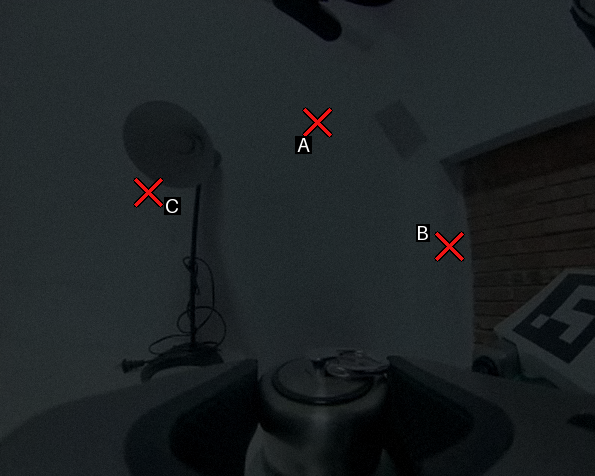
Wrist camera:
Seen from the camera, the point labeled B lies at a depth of 735mm.
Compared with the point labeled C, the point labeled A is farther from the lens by 261mm.
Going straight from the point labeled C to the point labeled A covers 586mm.
